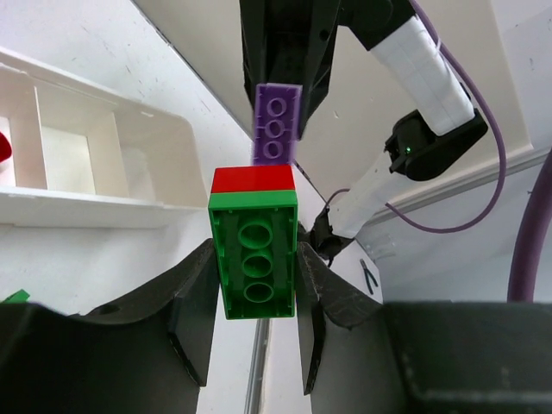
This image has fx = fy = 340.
How far off is pixel x=168, y=119 from whoever took this picture? Use cm. No need to be exact. Spell it out.

Forty-seven centimetres.

Depth of pixel x=345, y=189 from the viewer? Use cm. No need to be exact. Spell it out.

One hundred two centimetres.

what is distance of pixel x=465, y=173 to the camera
Use cm. No need to be exact. Spell it out.

Ninety-eight centimetres.

From the camera, how far is pixel x=294, y=279? Use cm. No need to be exact. Spell it out.

Thirteen centimetres.

